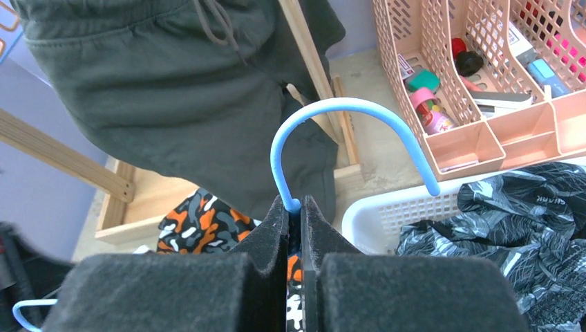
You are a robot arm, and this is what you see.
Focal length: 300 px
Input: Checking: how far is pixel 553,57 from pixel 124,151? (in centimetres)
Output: 63.9cm.
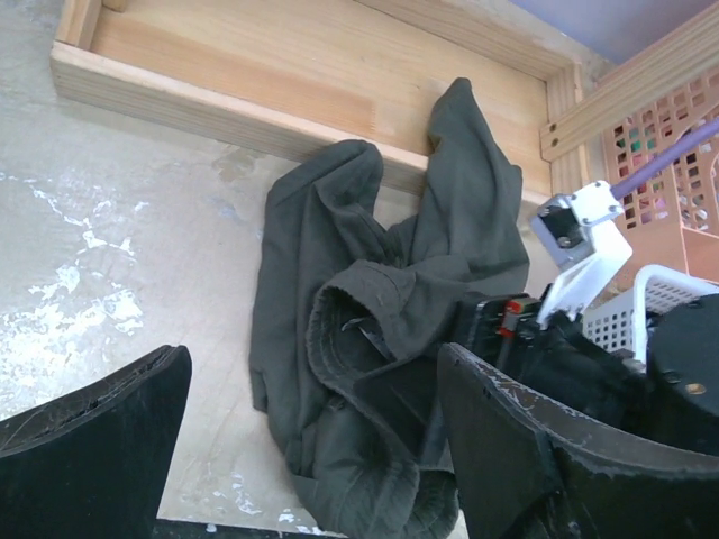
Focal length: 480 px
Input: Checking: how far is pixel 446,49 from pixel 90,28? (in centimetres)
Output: 40.3cm.
